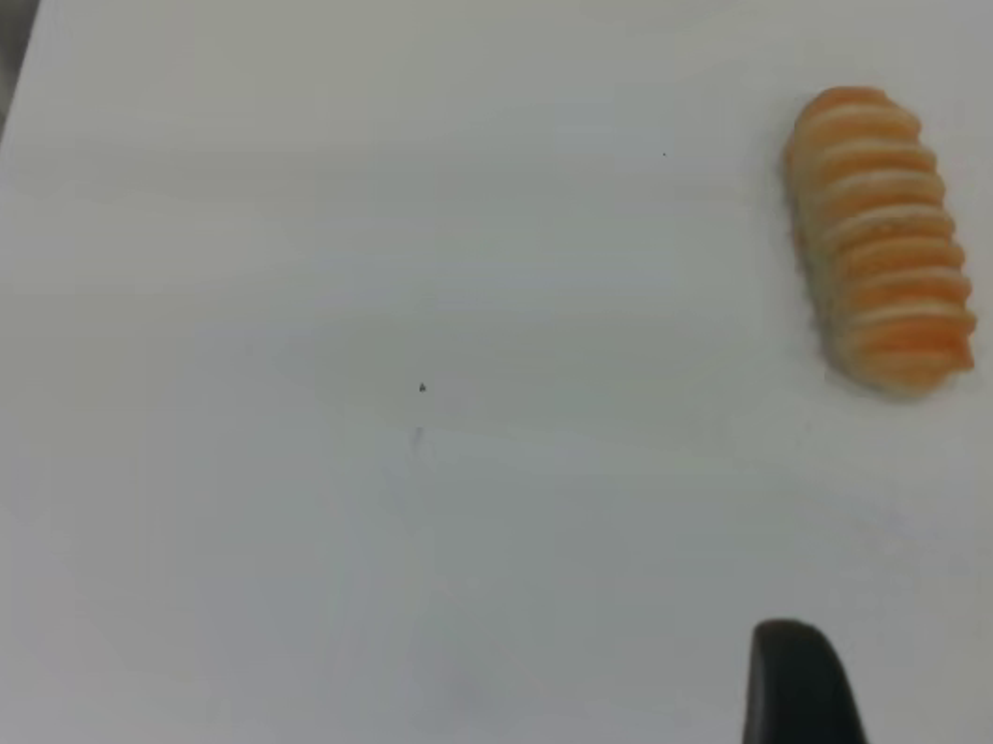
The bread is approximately 65 millimeters in width.
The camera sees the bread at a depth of 483 millimeters.
